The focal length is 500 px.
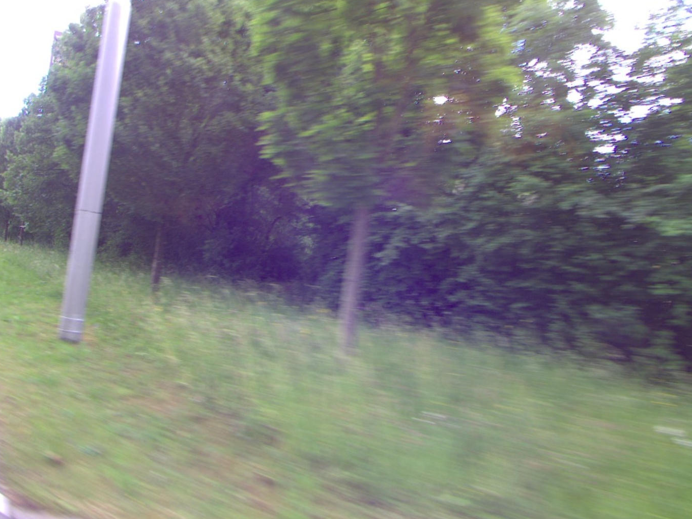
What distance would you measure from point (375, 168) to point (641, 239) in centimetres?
657

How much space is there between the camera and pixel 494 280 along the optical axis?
10.9 m

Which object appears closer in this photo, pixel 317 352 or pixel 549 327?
pixel 317 352

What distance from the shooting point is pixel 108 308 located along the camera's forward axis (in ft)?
31.5

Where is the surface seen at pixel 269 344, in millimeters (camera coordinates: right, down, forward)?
(-1072, 1134, 6934)

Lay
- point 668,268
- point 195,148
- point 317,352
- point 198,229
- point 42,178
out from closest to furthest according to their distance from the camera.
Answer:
point 317,352 → point 668,268 → point 195,148 → point 42,178 → point 198,229

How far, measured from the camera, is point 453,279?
11.9 meters

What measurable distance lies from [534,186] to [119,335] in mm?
7643

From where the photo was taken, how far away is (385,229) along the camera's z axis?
12.4 meters

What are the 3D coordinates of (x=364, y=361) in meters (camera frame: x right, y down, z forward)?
(0.23, 1.20, 6.14)

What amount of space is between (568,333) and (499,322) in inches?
56.9

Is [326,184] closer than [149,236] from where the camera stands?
Yes

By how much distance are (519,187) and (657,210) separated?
2199 millimetres

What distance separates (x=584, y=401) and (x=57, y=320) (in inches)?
337

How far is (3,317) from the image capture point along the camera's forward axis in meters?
8.31

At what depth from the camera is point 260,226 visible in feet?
77.9

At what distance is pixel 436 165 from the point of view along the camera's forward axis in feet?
19.1

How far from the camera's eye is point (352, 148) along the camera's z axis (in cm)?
606

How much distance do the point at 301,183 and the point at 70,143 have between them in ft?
29.2

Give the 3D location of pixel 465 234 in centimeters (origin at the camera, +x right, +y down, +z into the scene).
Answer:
(259, -53, 1104)

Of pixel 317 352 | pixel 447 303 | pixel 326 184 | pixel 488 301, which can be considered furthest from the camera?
pixel 447 303

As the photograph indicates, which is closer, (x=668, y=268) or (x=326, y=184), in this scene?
(x=326, y=184)

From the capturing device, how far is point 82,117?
12080mm
